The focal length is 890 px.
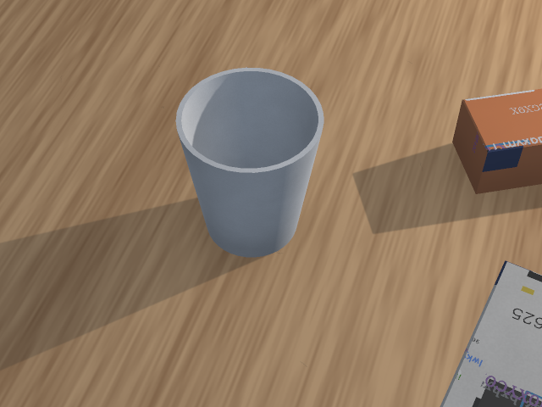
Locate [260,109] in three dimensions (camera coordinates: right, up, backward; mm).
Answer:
(-6, 55, -526)

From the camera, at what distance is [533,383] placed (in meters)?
0.256

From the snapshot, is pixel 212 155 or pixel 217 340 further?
pixel 212 155

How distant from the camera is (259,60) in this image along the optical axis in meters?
0.649

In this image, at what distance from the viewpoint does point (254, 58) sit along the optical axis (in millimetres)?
650

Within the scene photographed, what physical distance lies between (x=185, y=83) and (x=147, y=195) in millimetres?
106

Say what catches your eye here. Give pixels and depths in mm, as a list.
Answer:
- cup (250, 137): 540 mm

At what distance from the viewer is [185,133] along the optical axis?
492mm

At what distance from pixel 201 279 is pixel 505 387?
291 mm

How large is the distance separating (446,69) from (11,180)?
0.314 meters

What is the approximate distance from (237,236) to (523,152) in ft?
0.602

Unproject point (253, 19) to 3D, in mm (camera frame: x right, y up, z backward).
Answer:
(-13, 140, -678)

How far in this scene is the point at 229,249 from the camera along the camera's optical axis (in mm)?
534

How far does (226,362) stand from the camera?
1.608 ft

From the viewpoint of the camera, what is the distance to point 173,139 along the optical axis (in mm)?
598

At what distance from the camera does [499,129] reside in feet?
1.800

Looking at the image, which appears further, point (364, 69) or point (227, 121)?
point (364, 69)
